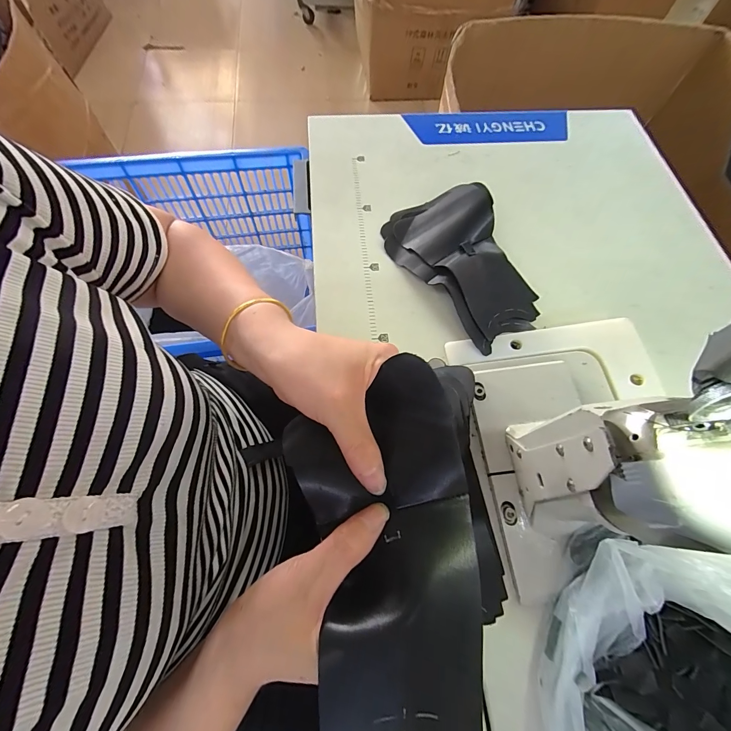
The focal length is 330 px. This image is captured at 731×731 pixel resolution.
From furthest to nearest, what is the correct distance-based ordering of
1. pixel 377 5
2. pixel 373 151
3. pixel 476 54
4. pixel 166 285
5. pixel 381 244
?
pixel 377 5
pixel 476 54
pixel 373 151
pixel 381 244
pixel 166 285

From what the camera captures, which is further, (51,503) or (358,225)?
(358,225)

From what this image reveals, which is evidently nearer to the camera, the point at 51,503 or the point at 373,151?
the point at 51,503

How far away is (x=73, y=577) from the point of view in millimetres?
147

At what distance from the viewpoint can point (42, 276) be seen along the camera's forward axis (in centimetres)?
17.0

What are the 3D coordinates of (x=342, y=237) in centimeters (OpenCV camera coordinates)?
(-2.9, -16.4, 43.0)

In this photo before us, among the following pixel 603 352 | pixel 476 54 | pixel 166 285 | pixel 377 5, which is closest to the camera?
pixel 166 285

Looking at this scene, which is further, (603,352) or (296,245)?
(296,245)

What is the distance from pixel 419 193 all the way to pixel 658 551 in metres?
0.445

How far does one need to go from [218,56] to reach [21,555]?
8.348 feet

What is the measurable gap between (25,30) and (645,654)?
1709mm

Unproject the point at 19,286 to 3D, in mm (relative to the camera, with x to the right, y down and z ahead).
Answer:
(-165, -38, 159)

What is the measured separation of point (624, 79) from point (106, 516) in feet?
4.915

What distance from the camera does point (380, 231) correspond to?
1.412ft

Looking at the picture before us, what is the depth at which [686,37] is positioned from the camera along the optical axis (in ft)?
2.846

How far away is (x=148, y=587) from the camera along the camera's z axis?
0.551ft

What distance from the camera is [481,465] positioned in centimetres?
31.7

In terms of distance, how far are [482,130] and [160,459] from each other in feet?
2.068

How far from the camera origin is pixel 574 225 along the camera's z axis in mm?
445

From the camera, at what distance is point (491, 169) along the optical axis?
19.35 inches

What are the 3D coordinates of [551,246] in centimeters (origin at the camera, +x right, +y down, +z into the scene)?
(24.3, -15.5, 43.6)

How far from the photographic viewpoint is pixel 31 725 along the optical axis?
4.88 inches

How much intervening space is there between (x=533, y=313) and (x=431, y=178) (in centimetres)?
23.9
